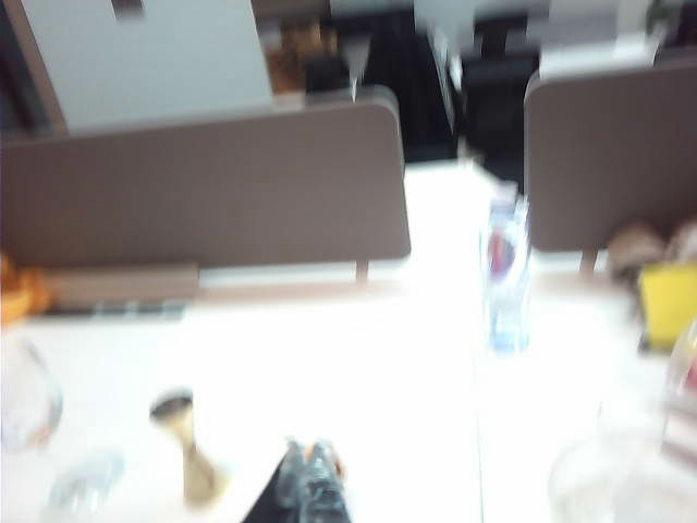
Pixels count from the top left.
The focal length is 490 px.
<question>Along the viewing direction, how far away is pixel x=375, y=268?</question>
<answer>Looks like 96.9 cm.</answer>
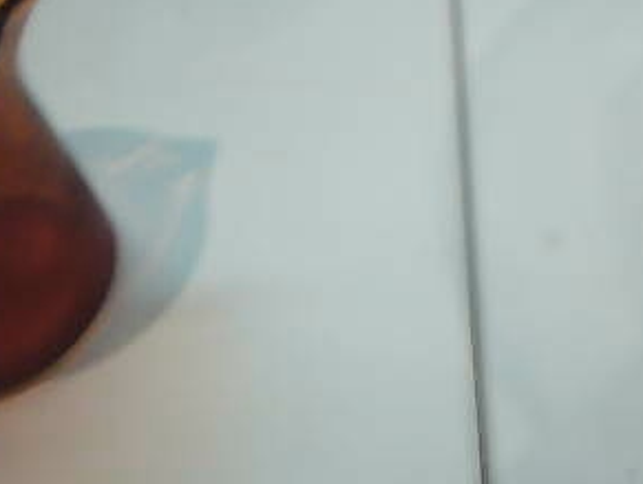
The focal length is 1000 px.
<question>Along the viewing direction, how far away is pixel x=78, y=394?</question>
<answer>Looks like 18.8 cm.</answer>
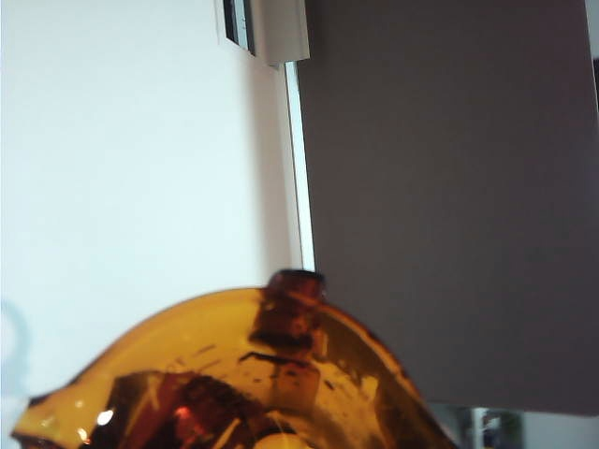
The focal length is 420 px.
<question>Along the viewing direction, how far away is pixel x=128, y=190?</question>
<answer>Looks like 30.5 cm.</answer>
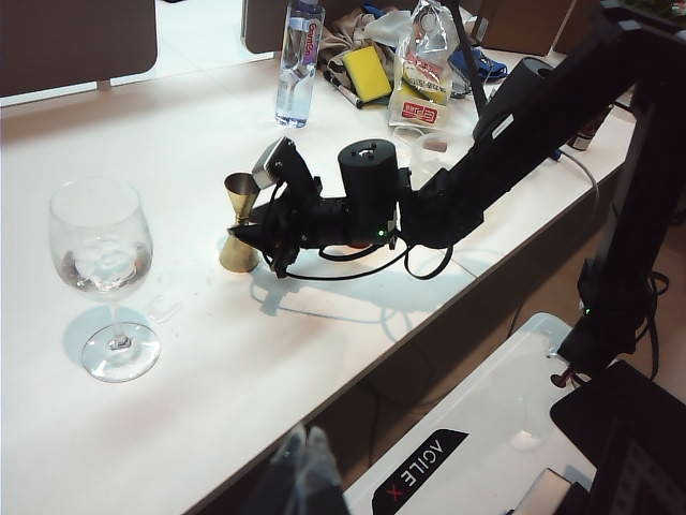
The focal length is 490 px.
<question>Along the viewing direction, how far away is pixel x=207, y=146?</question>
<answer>Looks like 81.4 cm.</answer>
